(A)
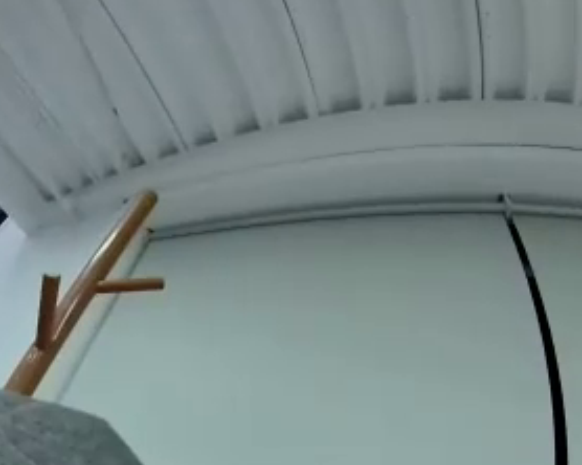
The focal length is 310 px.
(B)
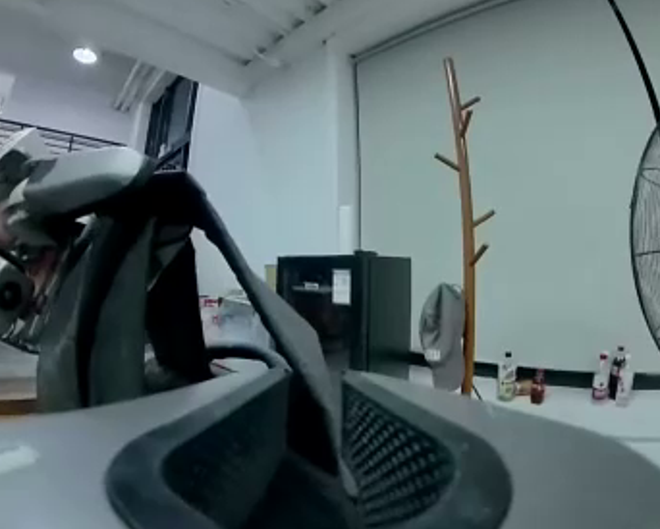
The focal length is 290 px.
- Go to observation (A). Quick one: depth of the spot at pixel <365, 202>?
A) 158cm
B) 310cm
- A
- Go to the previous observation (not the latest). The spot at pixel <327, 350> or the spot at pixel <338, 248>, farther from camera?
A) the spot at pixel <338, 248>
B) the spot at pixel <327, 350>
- A
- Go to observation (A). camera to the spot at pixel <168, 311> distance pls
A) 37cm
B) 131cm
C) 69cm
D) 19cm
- B
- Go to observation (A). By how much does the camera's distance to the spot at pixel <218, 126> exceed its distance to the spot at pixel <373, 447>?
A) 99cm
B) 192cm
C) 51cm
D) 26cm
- A
